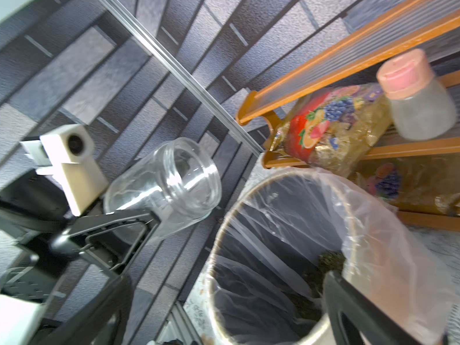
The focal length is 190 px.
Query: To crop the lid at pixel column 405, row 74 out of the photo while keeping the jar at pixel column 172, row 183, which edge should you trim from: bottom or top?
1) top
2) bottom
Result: 1
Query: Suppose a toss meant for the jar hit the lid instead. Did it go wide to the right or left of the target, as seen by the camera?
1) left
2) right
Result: 2
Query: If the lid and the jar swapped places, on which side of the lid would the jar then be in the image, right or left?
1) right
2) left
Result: 1
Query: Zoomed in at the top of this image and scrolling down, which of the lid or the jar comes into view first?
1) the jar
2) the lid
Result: 2
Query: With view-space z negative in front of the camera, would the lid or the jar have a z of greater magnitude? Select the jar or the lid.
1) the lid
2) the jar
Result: 1
